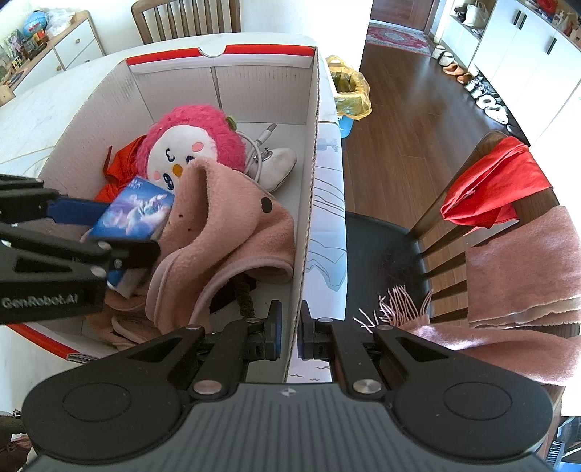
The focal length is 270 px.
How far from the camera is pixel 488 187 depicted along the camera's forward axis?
1.069 ft

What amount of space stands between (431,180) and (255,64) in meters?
1.200

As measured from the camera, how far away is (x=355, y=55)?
1038mm

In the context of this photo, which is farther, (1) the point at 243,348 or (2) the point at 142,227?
(2) the point at 142,227

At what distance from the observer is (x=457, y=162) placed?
1228 mm

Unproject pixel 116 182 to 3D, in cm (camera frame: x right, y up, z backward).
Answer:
(-16.6, 5.8, -22.1)

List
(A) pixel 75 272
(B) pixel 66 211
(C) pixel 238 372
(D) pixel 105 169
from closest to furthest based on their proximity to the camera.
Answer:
1. (C) pixel 238 372
2. (A) pixel 75 272
3. (B) pixel 66 211
4. (D) pixel 105 169

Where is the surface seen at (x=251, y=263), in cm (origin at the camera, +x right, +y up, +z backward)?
(-2.0, -1.1, -15.0)

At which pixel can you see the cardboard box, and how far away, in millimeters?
[232, 78], 237 millimeters

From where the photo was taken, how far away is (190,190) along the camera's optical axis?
0.494ft

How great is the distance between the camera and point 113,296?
163mm

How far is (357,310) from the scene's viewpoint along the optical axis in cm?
51.7

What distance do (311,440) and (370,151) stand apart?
1.333 m

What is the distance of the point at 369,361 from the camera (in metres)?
0.066

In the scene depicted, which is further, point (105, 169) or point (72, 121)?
point (105, 169)

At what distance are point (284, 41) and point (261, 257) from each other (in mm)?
439

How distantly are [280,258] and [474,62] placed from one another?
2537 millimetres

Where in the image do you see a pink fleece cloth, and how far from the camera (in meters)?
(232, 222), 0.141 meters

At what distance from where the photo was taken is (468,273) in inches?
14.99
